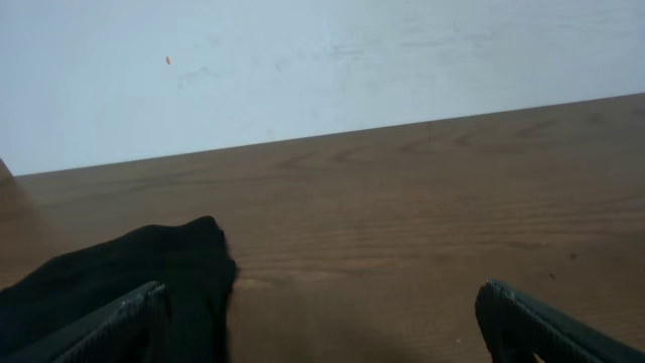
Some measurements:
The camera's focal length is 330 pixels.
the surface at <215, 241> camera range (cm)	34
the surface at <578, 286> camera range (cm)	28
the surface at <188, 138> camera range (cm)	59
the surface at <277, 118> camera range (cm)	58
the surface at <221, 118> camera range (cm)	58
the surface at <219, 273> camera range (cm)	31
